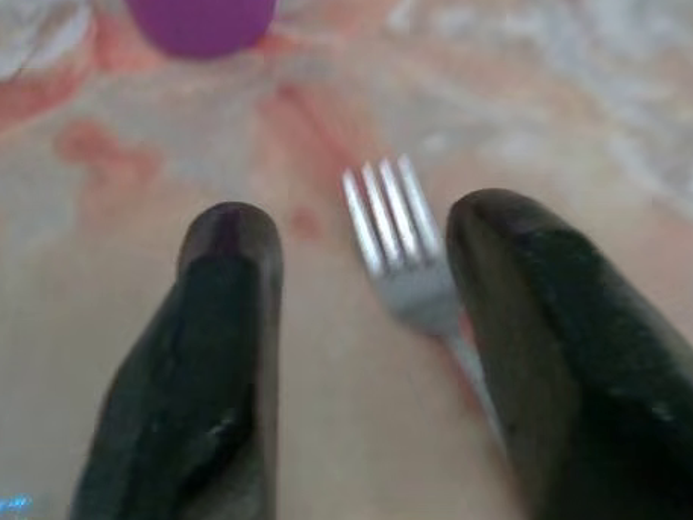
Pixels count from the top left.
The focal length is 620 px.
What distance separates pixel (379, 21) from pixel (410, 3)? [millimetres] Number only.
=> 18
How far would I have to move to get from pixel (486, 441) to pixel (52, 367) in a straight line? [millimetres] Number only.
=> 119
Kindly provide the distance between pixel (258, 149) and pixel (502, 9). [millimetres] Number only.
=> 128
